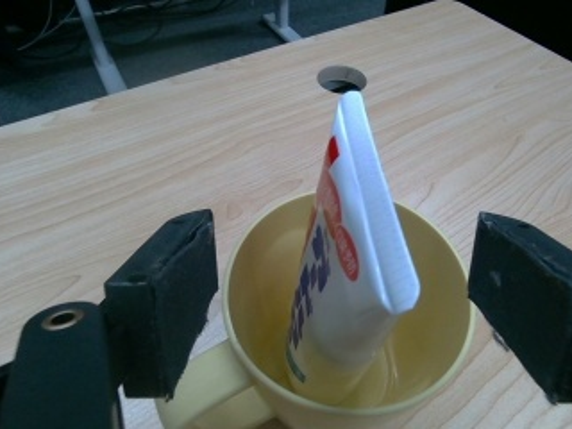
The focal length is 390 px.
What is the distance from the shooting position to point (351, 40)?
1.409 feet

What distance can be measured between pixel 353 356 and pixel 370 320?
3.2 cm

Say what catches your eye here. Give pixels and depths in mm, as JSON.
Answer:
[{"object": "white toothpaste tube", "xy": [347, 260], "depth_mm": 83}, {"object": "mug", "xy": [429, 331], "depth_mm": 153}]

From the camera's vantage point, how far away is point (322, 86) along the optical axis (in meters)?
0.376

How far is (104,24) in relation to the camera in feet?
5.583

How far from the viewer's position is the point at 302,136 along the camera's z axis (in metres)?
0.330

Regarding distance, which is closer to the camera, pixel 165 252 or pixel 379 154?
pixel 165 252

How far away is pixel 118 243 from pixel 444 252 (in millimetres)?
207

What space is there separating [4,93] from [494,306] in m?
1.719

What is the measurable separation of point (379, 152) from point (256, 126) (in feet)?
0.354

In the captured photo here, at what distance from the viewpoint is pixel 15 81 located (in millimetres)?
1441

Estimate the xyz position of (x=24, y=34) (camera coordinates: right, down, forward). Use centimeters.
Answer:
(-102.3, -70.4, 156.4)

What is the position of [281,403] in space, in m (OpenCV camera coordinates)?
(-0.001, 0.060, 0.122)

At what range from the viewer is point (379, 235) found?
0.243 ft

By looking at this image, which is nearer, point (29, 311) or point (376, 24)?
point (29, 311)

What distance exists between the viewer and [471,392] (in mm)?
205

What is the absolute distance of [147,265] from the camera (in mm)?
72

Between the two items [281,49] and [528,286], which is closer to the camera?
[528,286]
